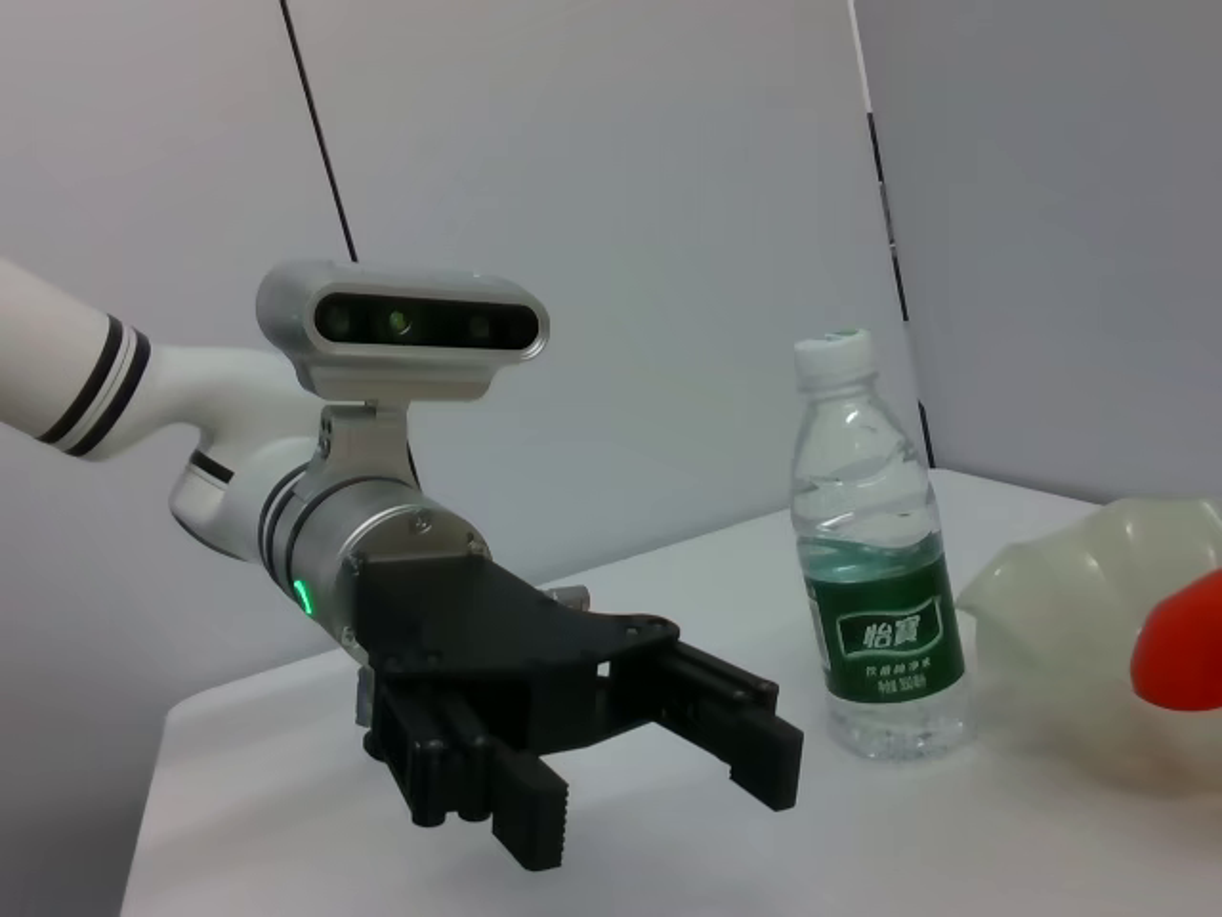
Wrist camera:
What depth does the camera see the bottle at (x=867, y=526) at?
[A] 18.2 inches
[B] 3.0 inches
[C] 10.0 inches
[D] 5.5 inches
A
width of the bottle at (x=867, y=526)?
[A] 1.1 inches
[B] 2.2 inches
B
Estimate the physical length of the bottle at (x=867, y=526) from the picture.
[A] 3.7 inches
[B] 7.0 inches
B
